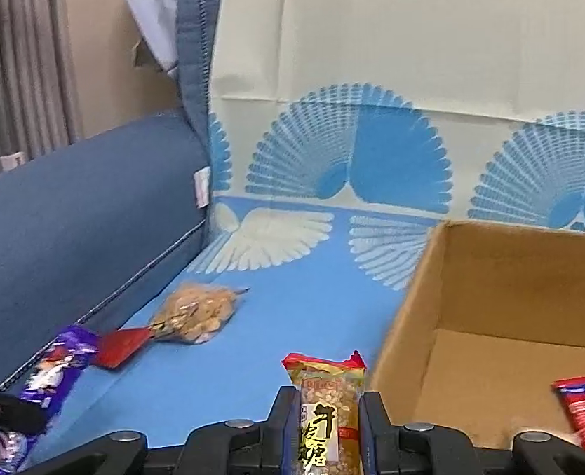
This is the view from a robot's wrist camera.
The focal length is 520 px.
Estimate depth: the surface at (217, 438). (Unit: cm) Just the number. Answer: 9.1
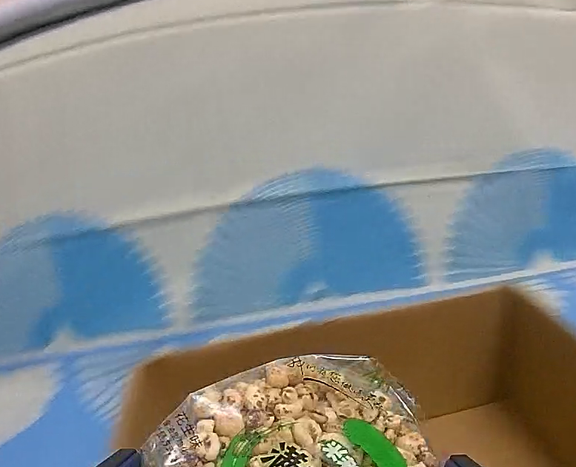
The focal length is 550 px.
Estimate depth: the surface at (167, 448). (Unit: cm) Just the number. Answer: 12.7
